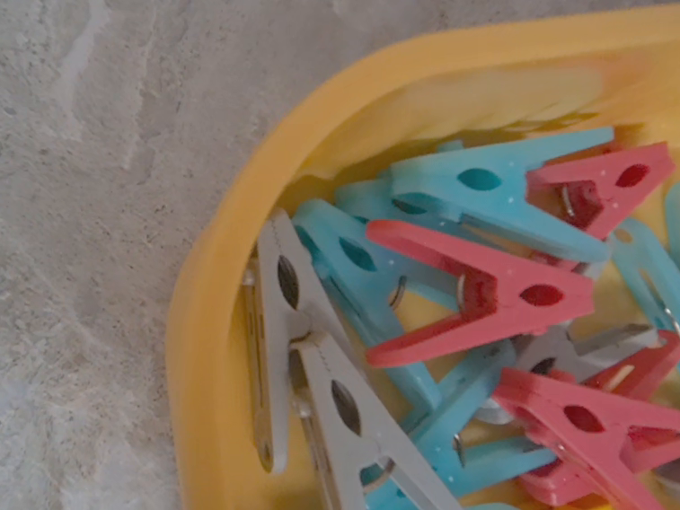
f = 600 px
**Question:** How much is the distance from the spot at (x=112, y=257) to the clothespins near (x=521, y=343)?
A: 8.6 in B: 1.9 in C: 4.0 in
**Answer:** C

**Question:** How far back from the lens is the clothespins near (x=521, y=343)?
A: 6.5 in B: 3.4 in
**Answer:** A

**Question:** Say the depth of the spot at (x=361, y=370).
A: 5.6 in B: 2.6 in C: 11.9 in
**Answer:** A

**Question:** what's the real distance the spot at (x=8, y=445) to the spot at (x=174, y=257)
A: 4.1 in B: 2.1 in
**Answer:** B

